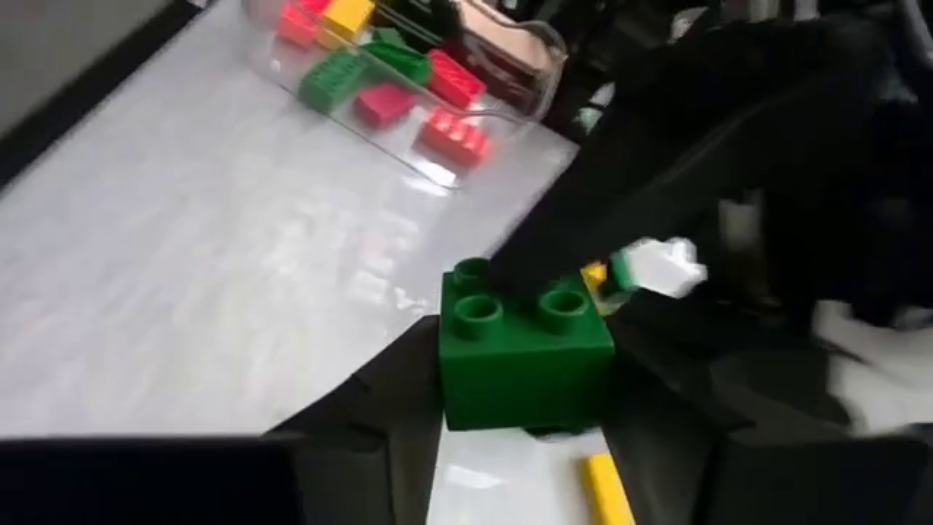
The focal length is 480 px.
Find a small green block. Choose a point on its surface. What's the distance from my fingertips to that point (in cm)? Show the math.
Where the fingertips would meet: at (512, 343), depth: about 10.9 cm
Small green block: at (525, 350), depth: about 8.6 cm
Forward = object depth - fingertip depth = 8.6 - 10.9 = -2.3 cm
Right of the fingertips: about 0.0 cm
Down from the fingertips: about -0.3 cm
Straight-line distance = sqrt(forward^2 + right^2 + down^2) = sqrt((-2.3)^2 + 0.0^2 + (-0.3)^2) = 2.3 cm
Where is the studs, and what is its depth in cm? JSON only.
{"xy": [561, 298], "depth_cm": 9.5}
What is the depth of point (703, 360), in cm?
11.1
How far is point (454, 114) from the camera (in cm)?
46.5
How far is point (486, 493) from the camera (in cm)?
31.7
